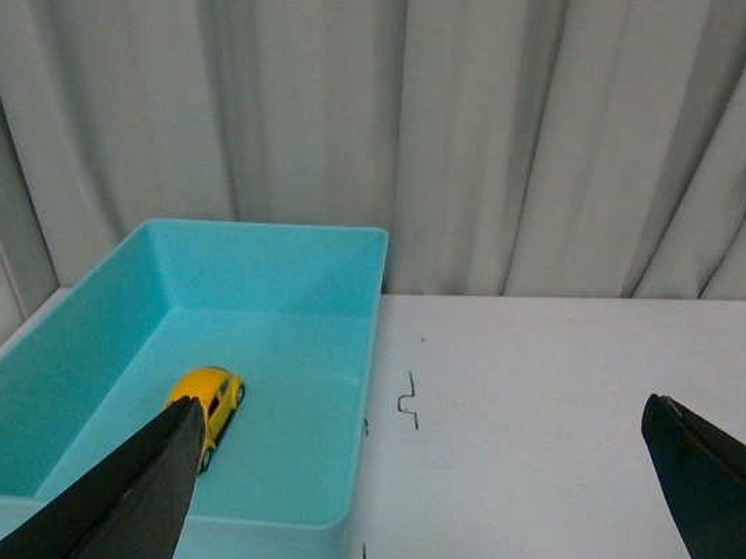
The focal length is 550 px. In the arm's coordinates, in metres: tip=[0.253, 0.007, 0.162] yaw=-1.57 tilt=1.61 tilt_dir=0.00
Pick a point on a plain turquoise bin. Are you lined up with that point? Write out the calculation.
Plain turquoise bin: pixel (263, 500)
Spot straight below the gripper: below the image
Gap right in the image ≈ -0.073 m
Gap up in the image ≈ 0.184 m
Image right, in the arm's axes = (cos(yaw), sin(yaw)) = (cos(-1.57), sin(-1.57)) = (0.001, -1.000)
Image up, in the arm's axes = (-sin(yaw), cos(yaw)) = (1.000, 0.001)
Move = gap right · image right + gap up · image up = -0.073 · (0.001, -1.000) + 0.184 · (1.000, 0.001) = (0.184, 0.073) m
New position = tip + move = (0.253, 0.007) + (0.184, 0.073) = (0.437, 0.080) m
Distance to move = √(0.184² + 0.073²) = 0.198 m
Lined up (within 0.02 m)? 0.198 ≥ 0.02, so no
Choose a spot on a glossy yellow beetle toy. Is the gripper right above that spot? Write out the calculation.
Glossy yellow beetle toy: pixel (220, 390)
Spot straight below the gripper: below the image
Gap right in the image ≈ -0.113 m
Gap up in the image ≈ 0.254 m
Image right, in the arm's axes = (cos(yaw), sin(yaw)) = (cos(-1.57), sin(-1.57)) = (0.001, -1.000)
Image up, in the arm's axes = (-sin(yaw), cos(yaw)) = (1.000, 0.001)
Move = gap right · image right + gap up · image up = -0.113 · (0.001, -1.000) + 0.254 · (1.000, 0.001) = (0.254, 0.113) m
New position = tip + move = (0.253, 0.007) + (0.254, 0.113) = (0.507, 0.120) m
Distance to move = √(0.254² + 0.113²) = 0.278 m
Lined up (within 0.02 m)? 0.278 ≥ 0.02, so no
